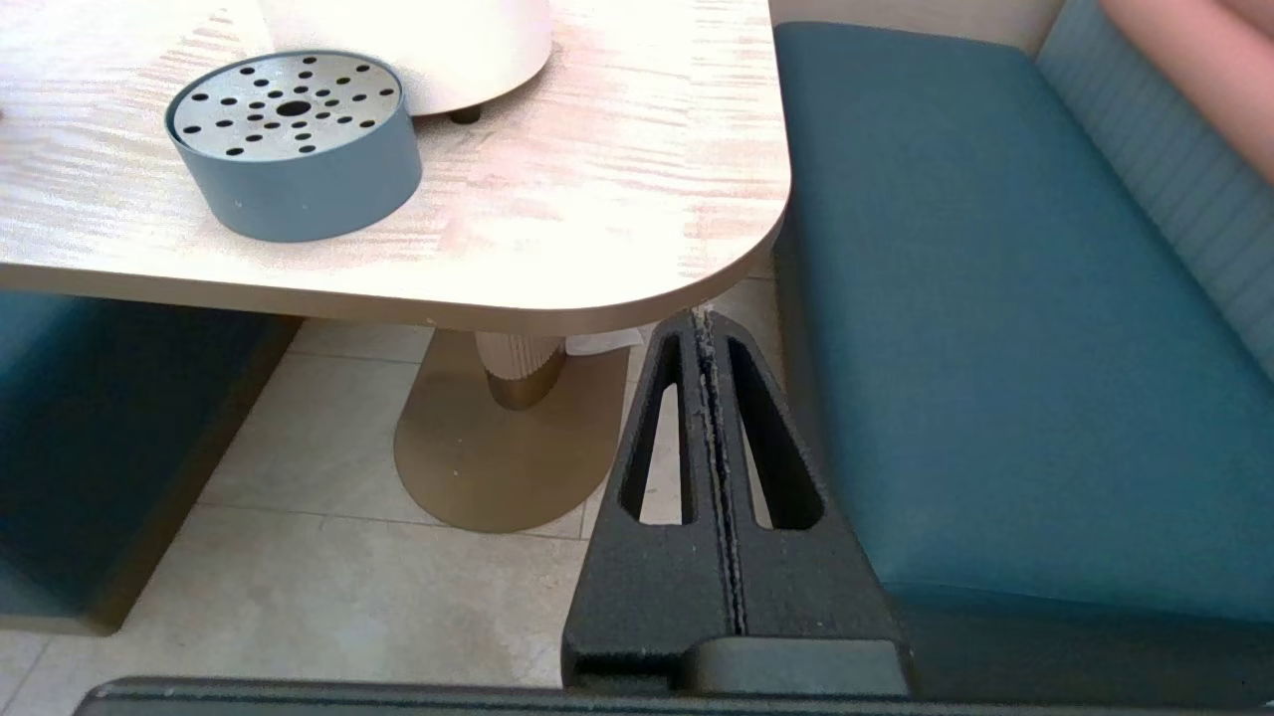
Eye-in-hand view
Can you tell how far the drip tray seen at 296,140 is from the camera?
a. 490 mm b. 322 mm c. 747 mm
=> b
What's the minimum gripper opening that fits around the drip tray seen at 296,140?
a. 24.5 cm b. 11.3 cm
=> b
